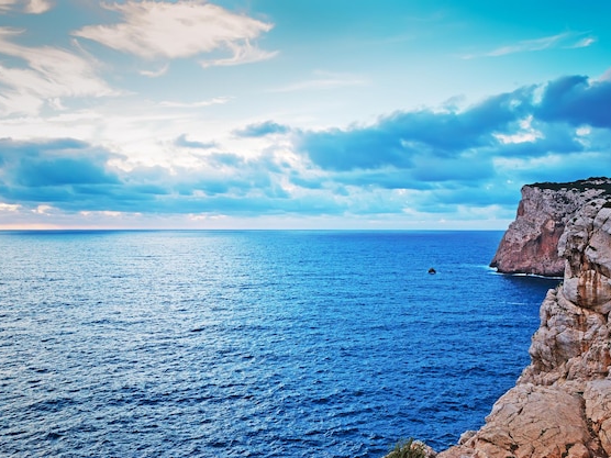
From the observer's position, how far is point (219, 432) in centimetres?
4538

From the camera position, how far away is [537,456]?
18.6m

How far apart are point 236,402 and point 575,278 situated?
3841cm

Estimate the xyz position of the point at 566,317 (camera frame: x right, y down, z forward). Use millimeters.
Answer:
(23856, 8145, 40080)

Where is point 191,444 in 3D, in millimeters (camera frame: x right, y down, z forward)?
(-11027, 20912, 43103)

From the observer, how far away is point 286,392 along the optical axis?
54.5m

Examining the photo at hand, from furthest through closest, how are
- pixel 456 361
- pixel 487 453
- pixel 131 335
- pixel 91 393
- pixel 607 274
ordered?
pixel 131 335, pixel 456 361, pixel 91 393, pixel 607 274, pixel 487 453

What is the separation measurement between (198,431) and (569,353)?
36425 millimetres

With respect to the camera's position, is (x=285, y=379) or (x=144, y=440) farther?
(x=285, y=379)

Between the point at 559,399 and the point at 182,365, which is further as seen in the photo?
the point at 182,365

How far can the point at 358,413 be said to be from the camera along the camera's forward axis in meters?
49.1

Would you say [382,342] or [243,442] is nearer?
[243,442]

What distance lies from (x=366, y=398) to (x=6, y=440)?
37.4 metres

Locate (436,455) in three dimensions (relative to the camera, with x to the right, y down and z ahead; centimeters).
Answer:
(771, 1329, 2585)

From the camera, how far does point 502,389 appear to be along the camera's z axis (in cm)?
5441

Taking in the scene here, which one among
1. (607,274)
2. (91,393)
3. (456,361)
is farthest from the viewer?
(456,361)

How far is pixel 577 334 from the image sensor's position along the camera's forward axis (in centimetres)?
3889

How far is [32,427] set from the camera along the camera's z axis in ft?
149

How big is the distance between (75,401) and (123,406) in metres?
5.94

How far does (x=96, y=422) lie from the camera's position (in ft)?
154

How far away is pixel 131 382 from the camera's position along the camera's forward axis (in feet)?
188

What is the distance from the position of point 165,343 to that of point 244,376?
2135 cm

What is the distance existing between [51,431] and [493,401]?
157 feet
